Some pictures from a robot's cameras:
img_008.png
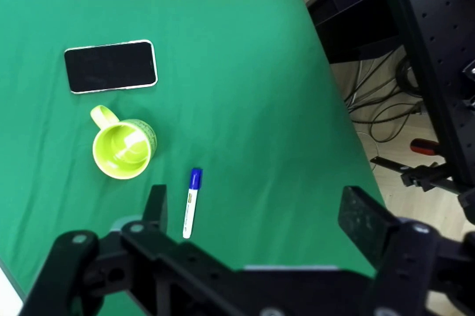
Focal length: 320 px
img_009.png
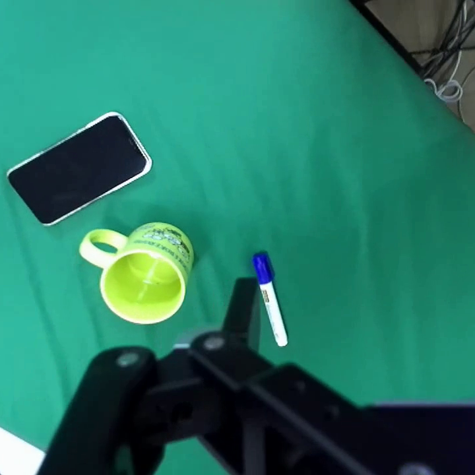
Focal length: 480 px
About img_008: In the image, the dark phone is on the left.
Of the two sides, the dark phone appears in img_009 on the left.
